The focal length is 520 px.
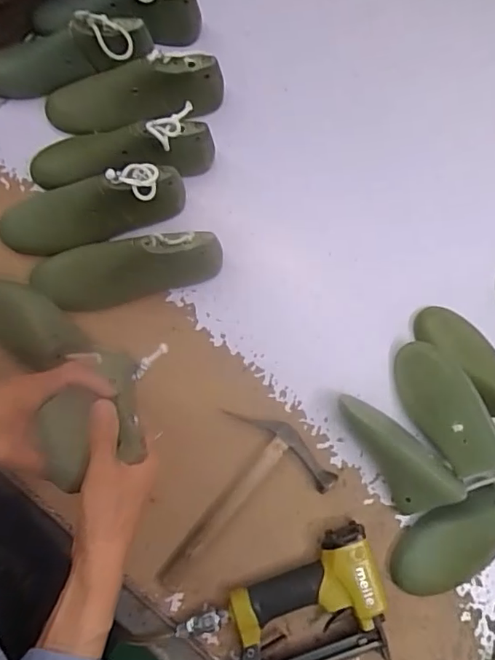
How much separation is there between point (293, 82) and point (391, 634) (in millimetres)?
744

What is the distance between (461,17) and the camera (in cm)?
83.5

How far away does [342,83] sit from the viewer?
791 mm

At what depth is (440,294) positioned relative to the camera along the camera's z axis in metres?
0.715

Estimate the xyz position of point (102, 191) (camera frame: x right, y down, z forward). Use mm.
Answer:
(-177, -168, 640)

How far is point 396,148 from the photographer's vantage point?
779 mm

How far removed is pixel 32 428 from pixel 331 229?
48.2 cm

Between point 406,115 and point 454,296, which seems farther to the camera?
point 406,115

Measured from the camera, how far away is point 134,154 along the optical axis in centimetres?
66.6

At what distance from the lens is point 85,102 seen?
28.32 inches

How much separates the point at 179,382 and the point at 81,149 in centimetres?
33.2

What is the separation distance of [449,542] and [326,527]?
14.2 cm

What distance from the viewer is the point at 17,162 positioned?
71.5cm

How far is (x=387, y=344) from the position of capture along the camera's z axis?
2.269 feet

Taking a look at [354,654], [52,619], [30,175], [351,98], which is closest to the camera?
[52,619]

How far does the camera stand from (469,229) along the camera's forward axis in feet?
2.434

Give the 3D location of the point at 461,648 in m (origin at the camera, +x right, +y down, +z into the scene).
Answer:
(0.249, 0.370, 0.610)

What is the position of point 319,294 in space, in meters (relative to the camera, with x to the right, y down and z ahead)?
(0.097, -0.048, 0.712)

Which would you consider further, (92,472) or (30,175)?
(30,175)

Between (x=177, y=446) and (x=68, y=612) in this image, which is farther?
(x=177, y=446)

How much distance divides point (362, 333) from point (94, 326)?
0.350 m

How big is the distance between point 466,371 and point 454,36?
0.548m

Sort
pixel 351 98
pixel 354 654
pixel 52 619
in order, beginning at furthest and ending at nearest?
pixel 351 98 → pixel 354 654 → pixel 52 619
